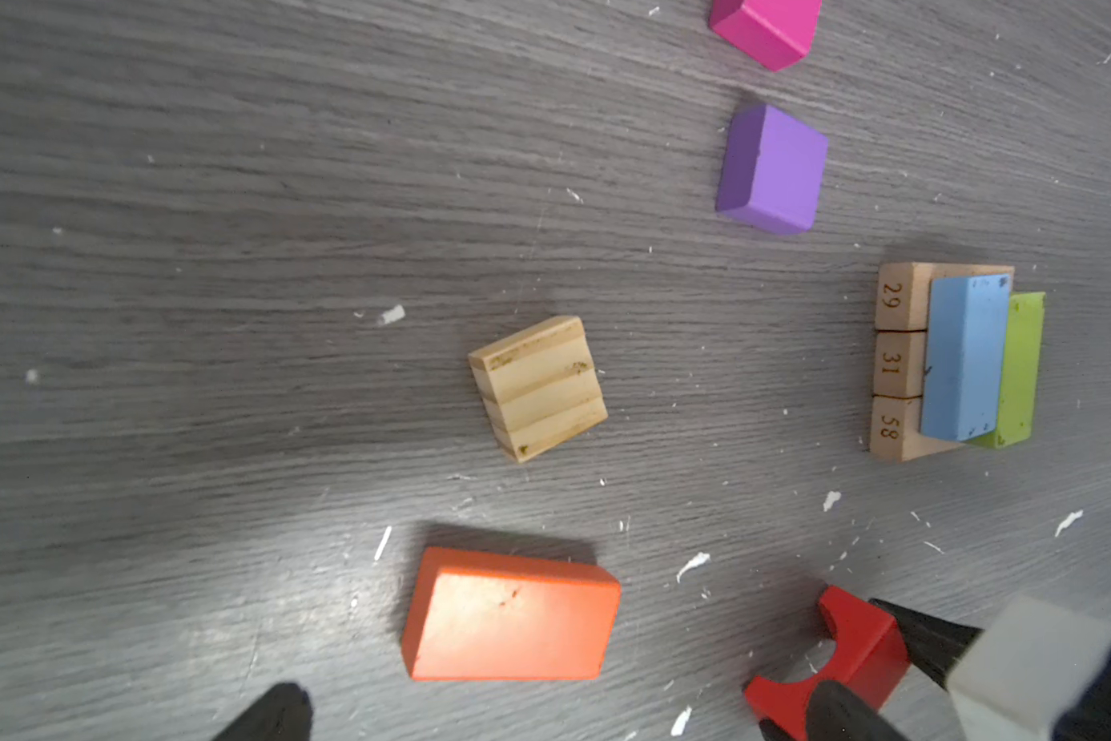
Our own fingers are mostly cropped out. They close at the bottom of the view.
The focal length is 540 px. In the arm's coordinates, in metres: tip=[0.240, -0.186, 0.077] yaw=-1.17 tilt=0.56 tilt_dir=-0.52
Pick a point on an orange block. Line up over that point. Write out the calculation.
Orange block: pixel (512, 616)
Where the gripper would land: (453, 588)
Offset right in the image ≈ 0.017 m
Offset up in the image ≈ -0.011 m
Image right, in the arm's axes = (cos(yaw), sin(yaw)) = (cos(-1.17), sin(-1.17)) = (0.390, -0.921)
Image up, in the arm's axes = (-sin(yaw), cos(yaw)) = (0.921, 0.390)
Move = offset right · image right + offset up · image up = 0.017 · (0.390, -0.921) + (-0.011) · (0.921, 0.390) = (-0.004, -0.020) m
Target = tip + move = (0.240, -0.186) + (-0.004, -0.020) = (0.236, -0.206) m
Length of the move = √((-0.004)² + (-0.020)²) = 0.02040 m
Already lined up (within 0.02 m)? 0.02040 ≥ 0.02, so no
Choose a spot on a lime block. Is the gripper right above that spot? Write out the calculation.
Lime block: pixel (1021, 365)
Where the gripper would land: (453, 588)
Offset right in the image ≈ 0.241 m
Offset up in the image ≈ 0.048 m
Image right, in the arm's axes = (cos(yaw), sin(yaw)) = (cos(-1.17), sin(-1.17)) = (0.390, -0.921)
Image up, in the arm's axes = (-sin(yaw), cos(yaw)) = (0.921, 0.390)
Move = offset right · image right + offset up · image up = 0.241 · (0.390, -0.921) + 0.048 · (0.921, 0.390) = (0.138, -0.203) m
Target = tip + move = (0.240, -0.186) + (0.138, -0.203) = (0.378, -0.389) m
Length of the move = √(0.138² + (-0.203)²) = 0.245 m
Lined up (within 0.02 m)? 0.245 ≥ 0.02, so no
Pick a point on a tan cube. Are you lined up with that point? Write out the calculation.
Tan cube: pixel (536, 388)
Where the gripper would land: (453, 588)
Offset right in the image ≈ 0.024 m
Offset up in the image ≈ 0.049 m
Image right, in the arm's axes = (cos(yaw), sin(yaw)) = (cos(-1.17), sin(-1.17)) = (0.390, -0.921)
Image up, in the arm's axes = (-sin(yaw), cos(yaw)) = (0.921, 0.390)
Move = offset right · image right + offset up · image up = 0.024 · (0.390, -0.921) + 0.049 · (0.921, 0.390) = (0.054, -0.003) m
Target = tip + move = (0.240, -0.186) + (0.054, -0.003) = (0.294, -0.189) m
Length of the move = √(0.054² + (-0.003)²) = 0.054 m
Lined up (within 0.02 m)? 0.054 ≥ 0.02, so no
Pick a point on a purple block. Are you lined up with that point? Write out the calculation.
Purple block: pixel (770, 170)
Where the gripper would land: (453, 588)
Offset right in the image ≈ 0.103 m
Offset up in the image ≈ 0.108 m
Image right, in the arm's axes = (cos(yaw), sin(yaw)) = (cos(-1.17), sin(-1.17)) = (0.390, -0.921)
Image up, in the arm's axes = (-sin(yaw), cos(yaw)) = (0.921, 0.390)
Move = offset right · image right + offset up · image up = 0.103 · (0.390, -0.921) + 0.108 · (0.921, 0.390) = (0.140, -0.053) m
Target = tip + move = (0.240, -0.186) + (0.140, -0.053) = (0.380, -0.239) m
Length of the move = √(0.140² + (-0.053)²) = 0.150 m
Lined up (within 0.02 m)? 0.150 ≥ 0.02, so no
